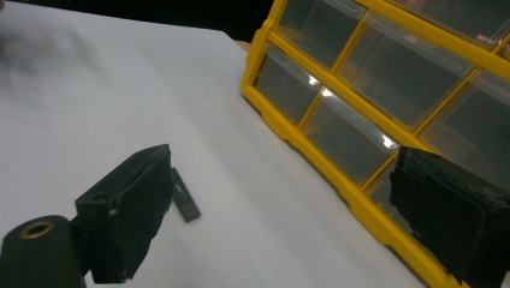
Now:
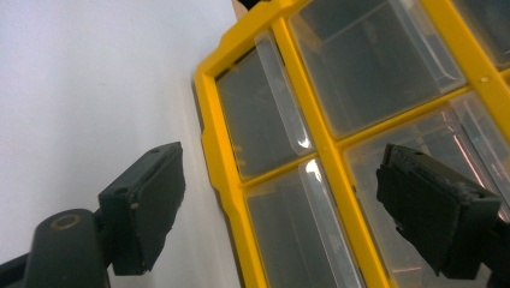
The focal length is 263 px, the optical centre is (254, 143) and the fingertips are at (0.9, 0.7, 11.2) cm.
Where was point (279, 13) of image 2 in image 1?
[269, 30]
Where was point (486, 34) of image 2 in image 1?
out of view
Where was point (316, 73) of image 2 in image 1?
[305, 47]
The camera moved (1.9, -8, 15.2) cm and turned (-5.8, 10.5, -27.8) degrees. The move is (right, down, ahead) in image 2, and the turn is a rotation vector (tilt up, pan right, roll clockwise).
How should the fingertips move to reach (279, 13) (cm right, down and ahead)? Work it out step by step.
Match in image 1: (269, 30)
Lens distortion: small
Corrected for the turn = (269, 30) rotated by (5.8, -10.5, 27.8) degrees = (282, 9)
Parallax in y = 9 − 13 = -4 px, too small to triangulate
Depth ≈ 21.7 cm
Right of the camera = (x − centre x) × depth ÷ focal length = (279 − 254) × 21.7 ÷ 263 = 2.1 cm
Down from the camera = (y − centre y) × depth ÷ focal length = (13 − 143) × 21.7 ÷ 263 = -10.7 cm
Offset = (right, down, depth) − fingertips = (2.1, -10.7, 21.7) − (0.9, 0.7, 11.2) = (1.2, -11.4, 10.5) cm
Between the fingers? no
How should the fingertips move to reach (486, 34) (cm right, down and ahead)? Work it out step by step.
Match in image 1: out of view, so can't triangulate
Depth ≈ 14.1 cm
Right of the camera ≈ 12.6 cm
Down from the camera ≈ -5.9 cm
Offset = (right, down, depth) − fingertips = (12.6, -5.9, 14.1) − (0.9, 0.7, 11.2) = (11.7, -6.6, 2.9) cm
Between the fingers? no
